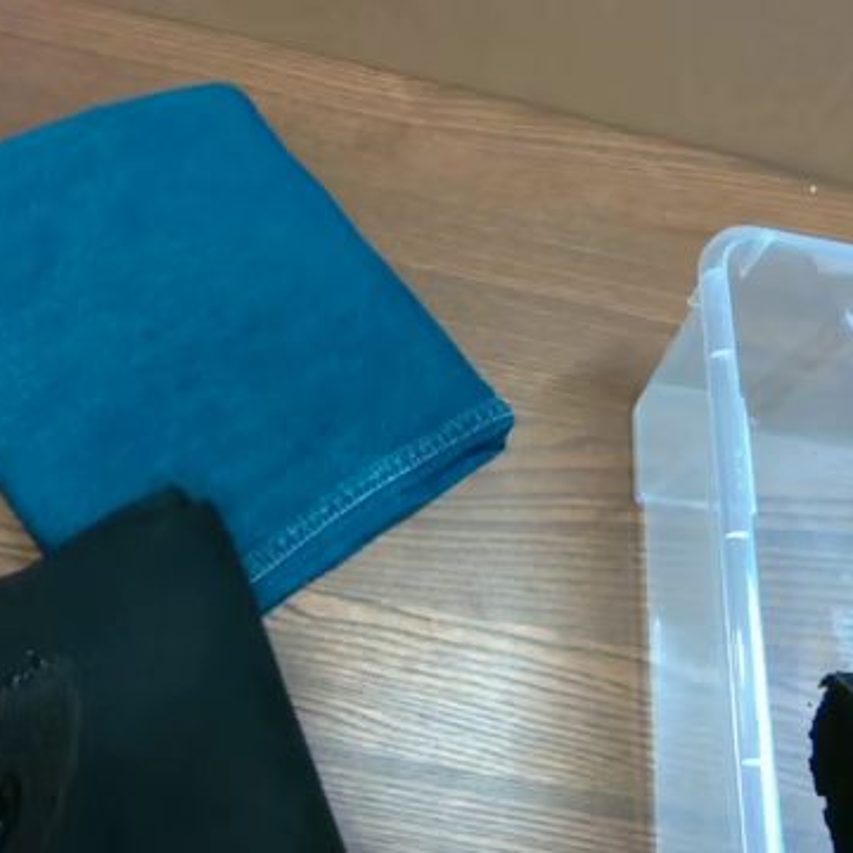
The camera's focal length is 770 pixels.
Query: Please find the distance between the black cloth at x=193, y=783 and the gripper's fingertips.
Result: The distance separating the black cloth at x=193, y=783 from the fingertips is 9.3 in.
